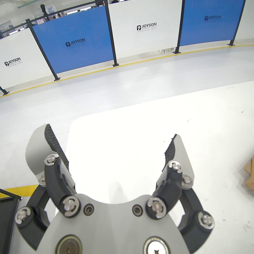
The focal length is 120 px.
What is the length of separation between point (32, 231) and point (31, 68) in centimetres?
332.0

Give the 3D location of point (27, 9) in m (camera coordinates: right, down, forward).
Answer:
(-1.953, -2.347, 1.858)

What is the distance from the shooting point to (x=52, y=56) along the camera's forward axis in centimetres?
224.8

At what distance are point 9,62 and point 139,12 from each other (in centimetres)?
287.8

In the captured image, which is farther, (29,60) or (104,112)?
(29,60)

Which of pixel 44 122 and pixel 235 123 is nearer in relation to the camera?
pixel 235 123

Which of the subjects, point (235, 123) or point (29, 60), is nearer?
point (235, 123)

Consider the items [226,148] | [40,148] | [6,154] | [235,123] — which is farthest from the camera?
[6,154]

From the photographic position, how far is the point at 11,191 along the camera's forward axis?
897 mm

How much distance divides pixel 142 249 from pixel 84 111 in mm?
1681

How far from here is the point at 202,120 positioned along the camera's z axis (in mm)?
369

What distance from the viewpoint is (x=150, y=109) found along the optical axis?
1.379 feet

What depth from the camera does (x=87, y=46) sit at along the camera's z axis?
2.338 meters

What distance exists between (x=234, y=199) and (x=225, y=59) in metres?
3.166

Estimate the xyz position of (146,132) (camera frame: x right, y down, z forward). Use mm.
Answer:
(58, 16, 352)

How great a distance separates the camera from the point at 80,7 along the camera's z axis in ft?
6.469

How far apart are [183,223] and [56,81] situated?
311.8 centimetres

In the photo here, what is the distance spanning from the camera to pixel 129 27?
2340 millimetres

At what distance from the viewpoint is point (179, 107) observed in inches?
16.42

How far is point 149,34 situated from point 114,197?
3.181 metres

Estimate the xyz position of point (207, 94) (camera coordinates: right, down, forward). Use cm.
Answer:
(29.9, -12.1, 45.5)

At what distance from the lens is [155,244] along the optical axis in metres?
0.047

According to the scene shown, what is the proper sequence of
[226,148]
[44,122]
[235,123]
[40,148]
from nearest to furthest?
[40,148]
[226,148]
[235,123]
[44,122]
